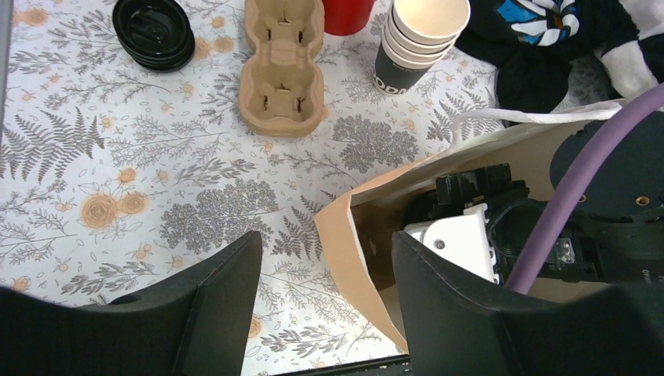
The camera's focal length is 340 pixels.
Prompt: how far do I still have to push forward to be even with the brown pulp cup carrier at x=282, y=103
Roughly is fine. Spell it out.
Response: three hundred ten millimetres

Prompt: teleop check: sideways distance from claw to the brown pulp cup carrier? Roughly is fine. Spell it out.
Response: sixty-nine millimetres left

